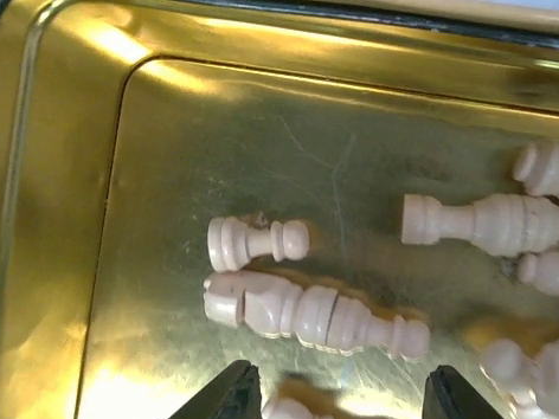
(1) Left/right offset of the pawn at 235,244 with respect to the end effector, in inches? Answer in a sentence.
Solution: The left-right offset of the pawn at 235,244 with respect to the end effector is 1.2 in left.
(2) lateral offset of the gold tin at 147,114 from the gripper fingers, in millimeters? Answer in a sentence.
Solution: To line the gripper up with the gold tin at 147,114, it needs to move 63 mm left.
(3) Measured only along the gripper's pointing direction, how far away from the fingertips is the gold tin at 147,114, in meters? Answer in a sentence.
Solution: The remaining forward travel before the fingers are even with the gold tin at 147,114 is 0.073 m.
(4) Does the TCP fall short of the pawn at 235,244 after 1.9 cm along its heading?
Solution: yes
